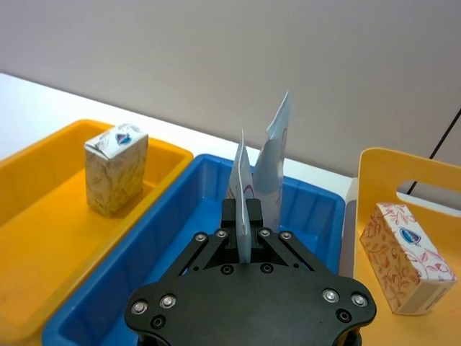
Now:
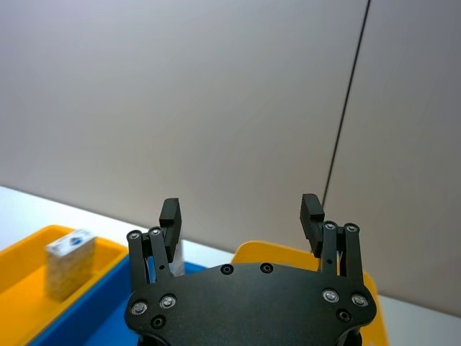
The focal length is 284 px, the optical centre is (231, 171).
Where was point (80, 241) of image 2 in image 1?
[128, 139]
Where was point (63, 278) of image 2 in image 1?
[110, 189]
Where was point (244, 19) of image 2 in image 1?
out of view
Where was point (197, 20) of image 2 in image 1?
out of view
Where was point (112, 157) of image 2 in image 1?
[151, 30]
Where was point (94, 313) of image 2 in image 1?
[159, 237]
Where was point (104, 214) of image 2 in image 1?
[142, 112]
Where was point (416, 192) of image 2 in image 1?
out of view
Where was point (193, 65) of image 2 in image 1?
out of view
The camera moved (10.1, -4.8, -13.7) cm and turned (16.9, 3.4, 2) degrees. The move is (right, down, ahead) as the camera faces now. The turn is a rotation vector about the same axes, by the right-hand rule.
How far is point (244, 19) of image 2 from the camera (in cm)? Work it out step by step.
Match in image 1: out of view, so can't triangulate
Estimated depth ≈ 44.1 cm
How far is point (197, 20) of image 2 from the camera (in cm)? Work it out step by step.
Match in image 1: out of view, so can't triangulate
Estimated depth ≈ 46.3 cm
